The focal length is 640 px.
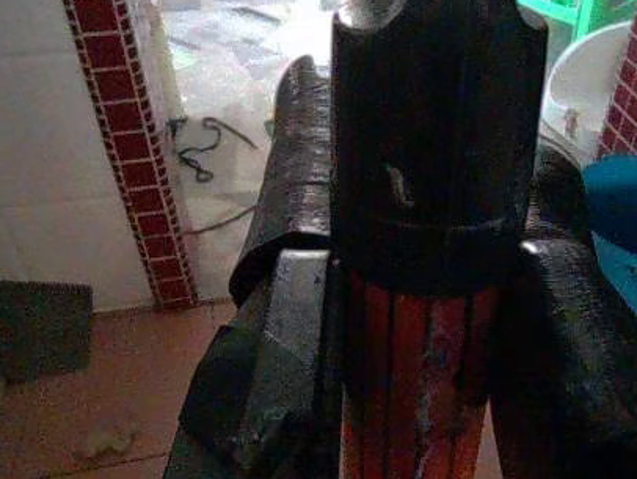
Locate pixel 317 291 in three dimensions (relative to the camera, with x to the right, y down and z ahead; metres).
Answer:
(0.000, 0.006, 0.073)

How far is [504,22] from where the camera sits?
0.190ft

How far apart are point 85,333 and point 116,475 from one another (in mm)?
246

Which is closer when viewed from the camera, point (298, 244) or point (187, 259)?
point (298, 244)

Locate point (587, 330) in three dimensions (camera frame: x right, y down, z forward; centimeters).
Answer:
(2.7, 0.9, 6.3)

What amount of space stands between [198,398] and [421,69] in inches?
1.53

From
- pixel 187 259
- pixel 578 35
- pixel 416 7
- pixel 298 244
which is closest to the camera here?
pixel 416 7

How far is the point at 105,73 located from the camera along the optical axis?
2.722ft

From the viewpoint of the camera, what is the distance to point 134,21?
2.671 feet

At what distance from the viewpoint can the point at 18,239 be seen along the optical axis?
1.009 m

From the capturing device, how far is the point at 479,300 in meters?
0.074

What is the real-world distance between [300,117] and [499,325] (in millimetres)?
50

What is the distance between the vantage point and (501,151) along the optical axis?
0.208ft

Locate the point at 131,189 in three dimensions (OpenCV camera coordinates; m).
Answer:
(-0.271, -0.075, 0.956)

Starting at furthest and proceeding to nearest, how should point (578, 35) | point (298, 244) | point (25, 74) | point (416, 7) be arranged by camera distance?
point (578, 35) > point (25, 74) > point (298, 244) > point (416, 7)

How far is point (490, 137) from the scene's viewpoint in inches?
2.45

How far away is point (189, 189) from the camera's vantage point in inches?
54.06

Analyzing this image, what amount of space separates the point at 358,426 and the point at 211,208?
1256mm

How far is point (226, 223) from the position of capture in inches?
50.90

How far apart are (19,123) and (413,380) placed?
91.1 centimetres

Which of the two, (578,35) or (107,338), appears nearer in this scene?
(107,338)

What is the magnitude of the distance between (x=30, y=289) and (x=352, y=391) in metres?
1.079

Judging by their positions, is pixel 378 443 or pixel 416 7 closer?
pixel 416 7
